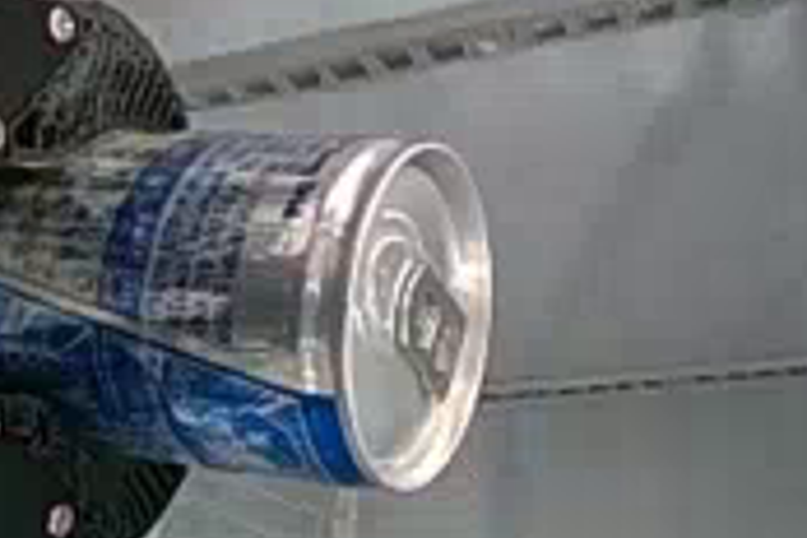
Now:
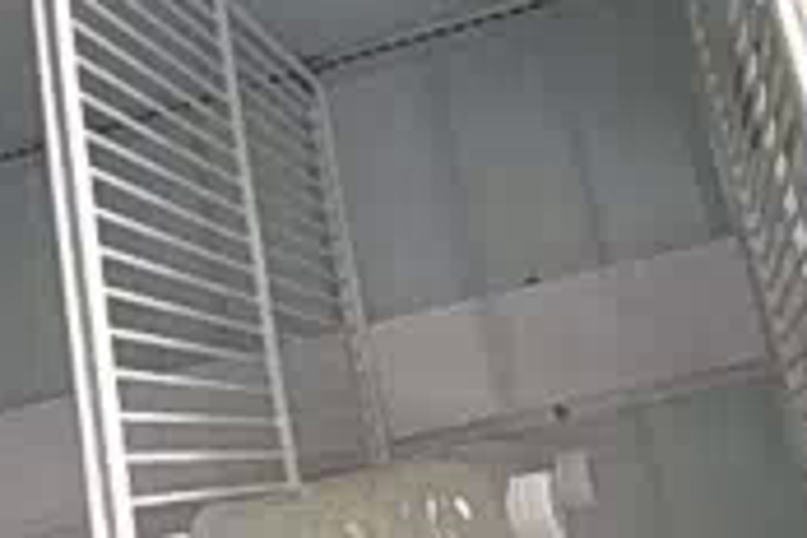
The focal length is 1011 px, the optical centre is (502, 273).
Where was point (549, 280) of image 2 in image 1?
out of view
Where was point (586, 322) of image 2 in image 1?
out of view
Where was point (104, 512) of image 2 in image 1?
out of view
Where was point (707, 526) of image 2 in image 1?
out of view
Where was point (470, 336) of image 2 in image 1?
out of view
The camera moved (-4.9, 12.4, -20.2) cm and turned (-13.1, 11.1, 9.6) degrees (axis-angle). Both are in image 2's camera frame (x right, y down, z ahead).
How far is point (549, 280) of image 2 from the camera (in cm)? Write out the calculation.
Match in image 1: out of view, so can't triangulate
Depth: about 71.7 cm
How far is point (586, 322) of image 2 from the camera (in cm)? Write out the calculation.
Match in image 1: out of view, so can't triangulate
Depth: about 68.8 cm
